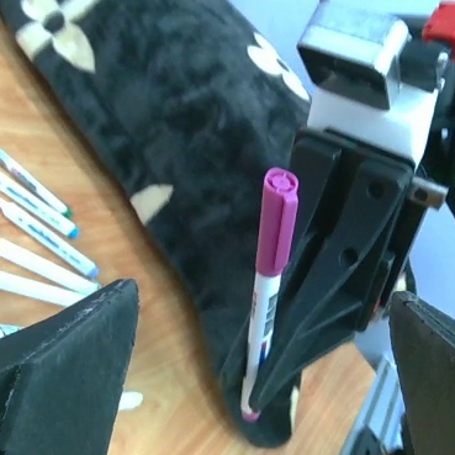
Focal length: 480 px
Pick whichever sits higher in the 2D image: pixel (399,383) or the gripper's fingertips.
the gripper's fingertips

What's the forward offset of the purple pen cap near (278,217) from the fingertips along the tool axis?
3.0 cm

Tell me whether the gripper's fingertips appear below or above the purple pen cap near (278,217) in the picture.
below

